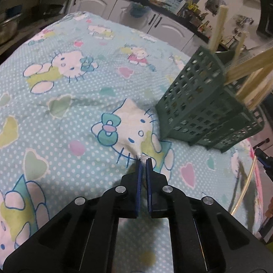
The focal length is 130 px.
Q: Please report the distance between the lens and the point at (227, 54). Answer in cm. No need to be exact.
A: 12 cm
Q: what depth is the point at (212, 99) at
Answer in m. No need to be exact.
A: 0.11 m
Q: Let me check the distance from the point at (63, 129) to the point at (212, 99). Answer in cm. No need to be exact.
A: 16 cm
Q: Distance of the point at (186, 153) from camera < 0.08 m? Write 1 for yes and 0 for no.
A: 0
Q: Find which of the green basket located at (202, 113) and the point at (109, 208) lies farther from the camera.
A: the green basket located at (202, 113)
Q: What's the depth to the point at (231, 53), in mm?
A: 119 mm
